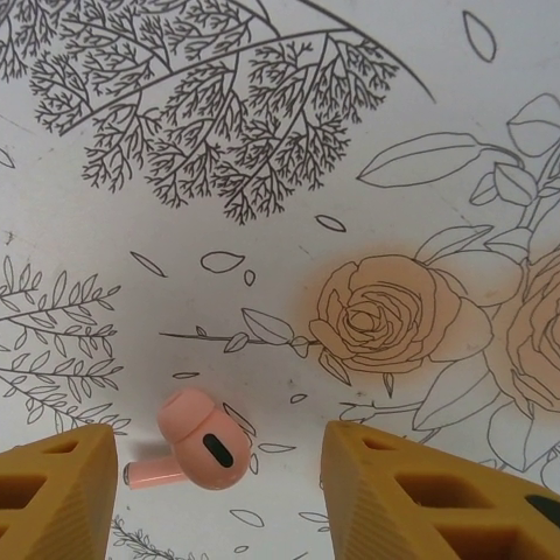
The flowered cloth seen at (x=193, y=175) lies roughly 5 centimeters from the fingertips.
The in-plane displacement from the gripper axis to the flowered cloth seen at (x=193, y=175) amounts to 1 centimeter left and 5 centimeters up.
